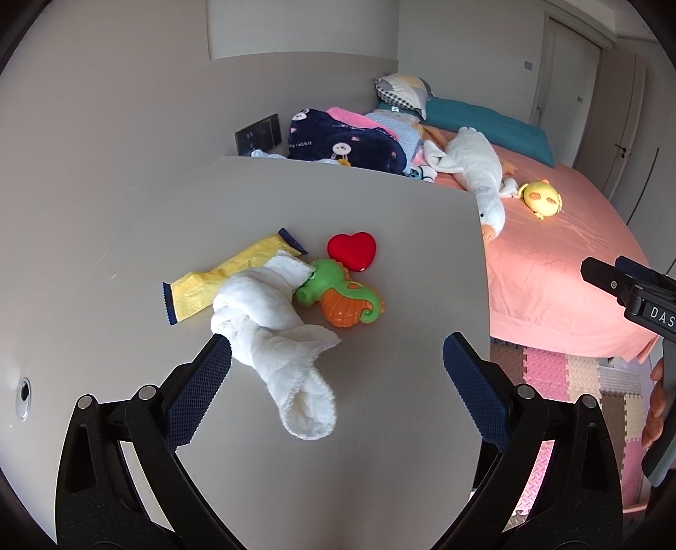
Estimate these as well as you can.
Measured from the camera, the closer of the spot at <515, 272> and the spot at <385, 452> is the spot at <385, 452>.
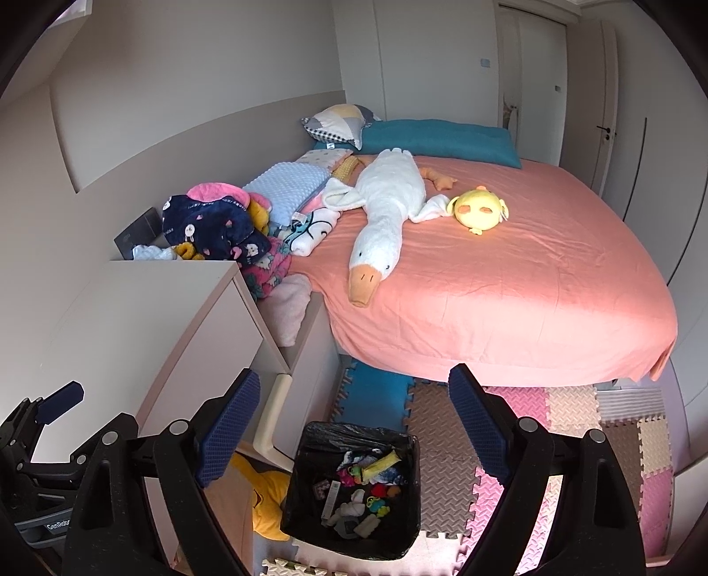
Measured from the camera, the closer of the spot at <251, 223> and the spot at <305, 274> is the spot at <251, 223>.
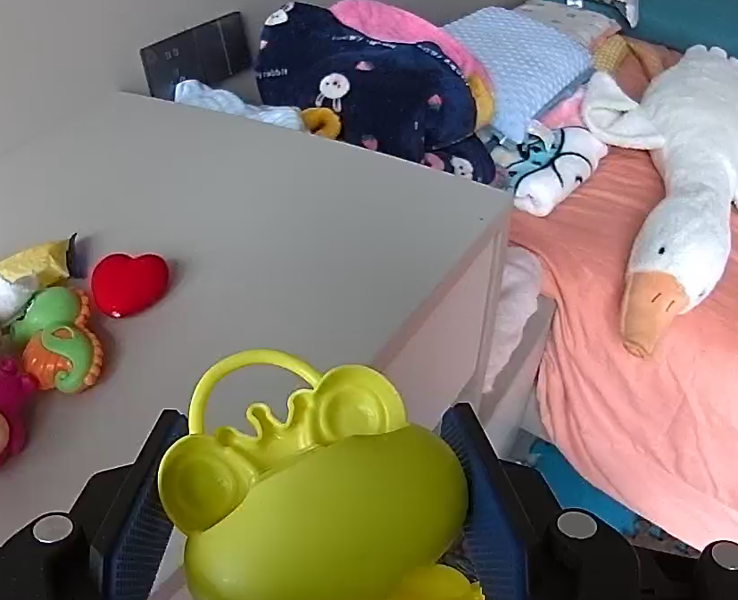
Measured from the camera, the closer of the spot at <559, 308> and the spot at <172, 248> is the spot at <172, 248>.
